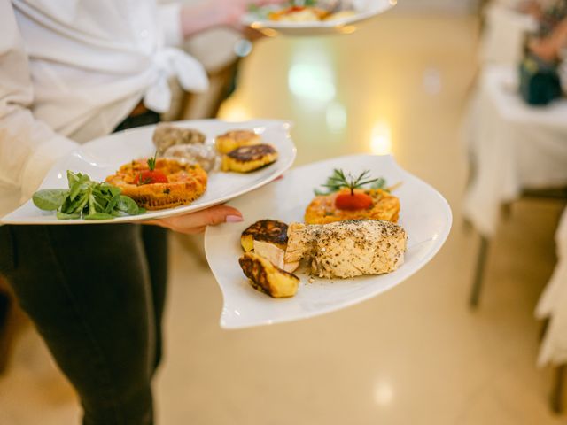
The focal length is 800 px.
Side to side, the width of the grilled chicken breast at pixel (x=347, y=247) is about 0.058 m.
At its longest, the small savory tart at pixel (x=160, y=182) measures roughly 0.111 m.
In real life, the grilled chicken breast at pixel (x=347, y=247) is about 0.121 m long.
